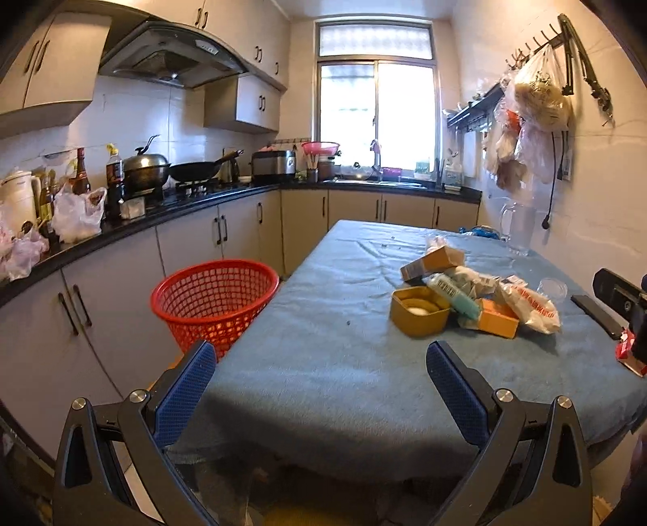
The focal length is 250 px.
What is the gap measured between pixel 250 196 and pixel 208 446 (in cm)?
135.3

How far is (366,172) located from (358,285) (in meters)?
1.913

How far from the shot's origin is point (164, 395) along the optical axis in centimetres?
6.4

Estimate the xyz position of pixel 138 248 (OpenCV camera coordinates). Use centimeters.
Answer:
(-60.3, -6.9, 64.9)

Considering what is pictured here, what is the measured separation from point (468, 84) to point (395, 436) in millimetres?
2315

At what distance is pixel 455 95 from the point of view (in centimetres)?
156.6

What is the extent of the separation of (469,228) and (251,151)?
6.704 ft

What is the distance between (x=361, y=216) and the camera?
5.513ft

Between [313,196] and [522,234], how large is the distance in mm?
1383

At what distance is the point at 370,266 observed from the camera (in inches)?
17.96

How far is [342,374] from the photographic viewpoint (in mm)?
211

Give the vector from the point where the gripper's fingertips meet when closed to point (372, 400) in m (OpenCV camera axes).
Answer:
(0.041, 0.072, 0.050)

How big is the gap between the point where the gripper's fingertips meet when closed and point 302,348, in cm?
12.3

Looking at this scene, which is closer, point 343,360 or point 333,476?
point 333,476

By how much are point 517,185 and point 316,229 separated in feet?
4.446

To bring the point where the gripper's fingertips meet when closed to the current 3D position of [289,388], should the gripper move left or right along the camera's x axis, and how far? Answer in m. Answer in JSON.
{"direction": "left", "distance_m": 0.028}

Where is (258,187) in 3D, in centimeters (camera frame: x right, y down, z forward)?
(-38.6, -49.8, 142.0)

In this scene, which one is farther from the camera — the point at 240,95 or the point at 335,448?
the point at 240,95

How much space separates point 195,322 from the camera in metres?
0.272

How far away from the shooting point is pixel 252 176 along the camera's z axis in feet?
5.750

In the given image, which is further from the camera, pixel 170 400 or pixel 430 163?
pixel 430 163

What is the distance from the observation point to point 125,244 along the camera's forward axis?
1.948 feet

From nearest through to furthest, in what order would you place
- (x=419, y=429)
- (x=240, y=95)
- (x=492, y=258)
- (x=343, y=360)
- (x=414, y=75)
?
1. (x=419, y=429)
2. (x=343, y=360)
3. (x=492, y=258)
4. (x=240, y=95)
5. (x=414, y=75)

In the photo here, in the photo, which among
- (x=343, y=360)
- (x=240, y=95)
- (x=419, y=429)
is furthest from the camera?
(x=240, y=95)

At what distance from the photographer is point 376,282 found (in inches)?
15.43

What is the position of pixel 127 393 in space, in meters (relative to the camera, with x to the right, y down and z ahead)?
(-0.666, 0.425, 0.574)

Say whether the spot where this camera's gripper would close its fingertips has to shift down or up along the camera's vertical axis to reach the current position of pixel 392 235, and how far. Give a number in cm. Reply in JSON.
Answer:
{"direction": "up", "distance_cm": 13.0}
